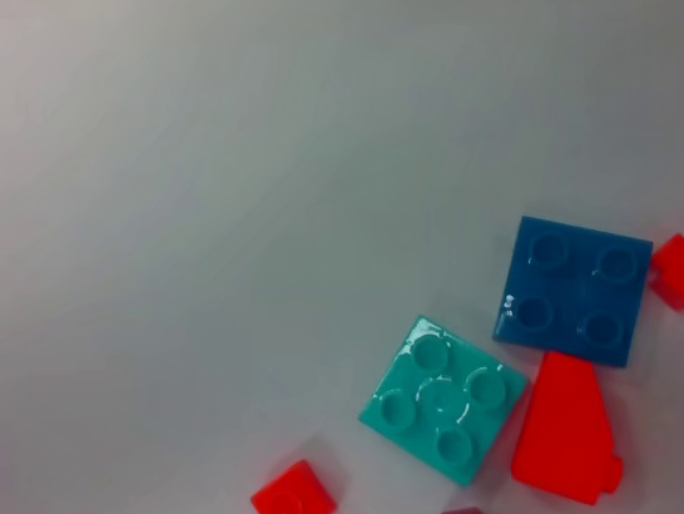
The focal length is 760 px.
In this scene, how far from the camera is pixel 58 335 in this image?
21.4 centimetres

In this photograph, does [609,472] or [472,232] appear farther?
[472,232]

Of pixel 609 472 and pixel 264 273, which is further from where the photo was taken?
pixel 264 273

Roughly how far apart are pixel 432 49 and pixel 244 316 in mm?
89

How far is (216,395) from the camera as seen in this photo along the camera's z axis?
0.204 metres

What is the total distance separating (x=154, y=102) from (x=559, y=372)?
0.440 feet

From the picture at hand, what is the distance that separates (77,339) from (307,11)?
11.3cm

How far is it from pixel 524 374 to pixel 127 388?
4.19 inches

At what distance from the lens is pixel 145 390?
208mm

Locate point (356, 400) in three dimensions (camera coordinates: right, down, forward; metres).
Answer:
(0.004, 0.038, 0.198)

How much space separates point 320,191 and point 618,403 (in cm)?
9.4

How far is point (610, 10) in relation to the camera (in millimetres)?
204

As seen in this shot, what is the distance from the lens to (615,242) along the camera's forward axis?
182 millimetres

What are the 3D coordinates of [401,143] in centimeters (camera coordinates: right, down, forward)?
(1.6, -3.1, 20.7)

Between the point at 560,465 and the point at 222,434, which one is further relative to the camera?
the point at 222,434

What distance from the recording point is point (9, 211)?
0.730ft

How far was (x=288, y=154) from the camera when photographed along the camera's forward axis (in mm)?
212

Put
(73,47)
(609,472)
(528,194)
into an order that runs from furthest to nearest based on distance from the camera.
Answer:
(73,47), (528,194), (609,472)

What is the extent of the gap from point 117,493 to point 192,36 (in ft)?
0.425

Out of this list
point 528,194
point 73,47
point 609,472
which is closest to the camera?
point 609,472

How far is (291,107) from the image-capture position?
8.41 inches

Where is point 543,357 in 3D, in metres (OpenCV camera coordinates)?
(0.050, 0.025, 0.188)

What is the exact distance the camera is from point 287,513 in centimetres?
19.0
